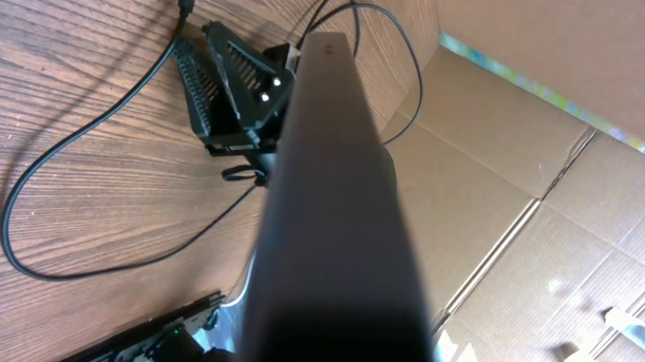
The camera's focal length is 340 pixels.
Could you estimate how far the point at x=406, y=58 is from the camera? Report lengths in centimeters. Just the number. 79.4
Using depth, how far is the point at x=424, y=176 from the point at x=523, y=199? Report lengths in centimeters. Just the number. 25.7
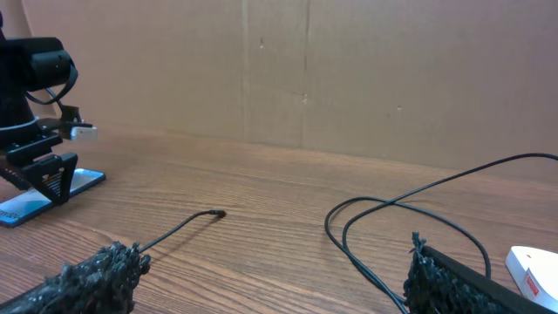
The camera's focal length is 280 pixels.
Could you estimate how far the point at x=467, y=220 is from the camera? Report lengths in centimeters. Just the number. 41.6
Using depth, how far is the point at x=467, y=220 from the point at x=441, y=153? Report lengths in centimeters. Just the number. 18.9
